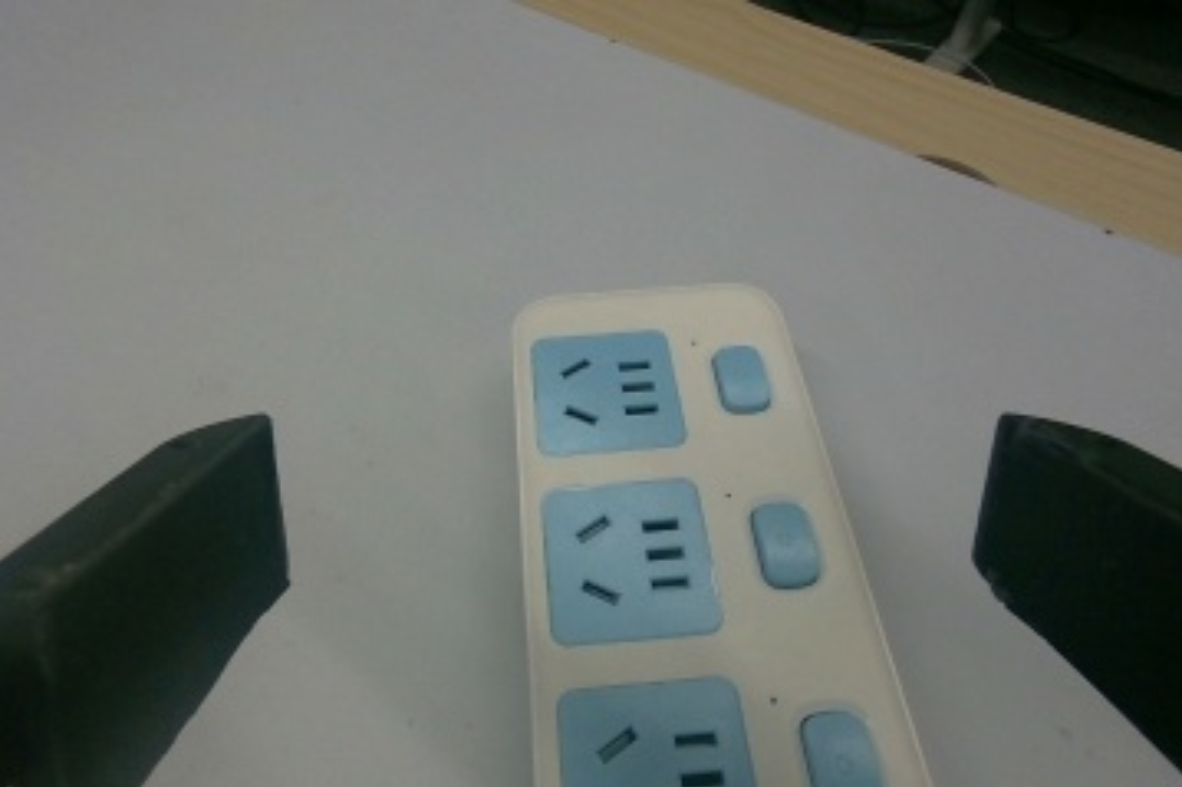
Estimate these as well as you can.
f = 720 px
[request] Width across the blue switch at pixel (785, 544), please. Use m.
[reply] 0.012 m
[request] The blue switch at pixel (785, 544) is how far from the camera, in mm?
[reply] 149 mm
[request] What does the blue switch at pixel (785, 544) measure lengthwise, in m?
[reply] 0.018 m
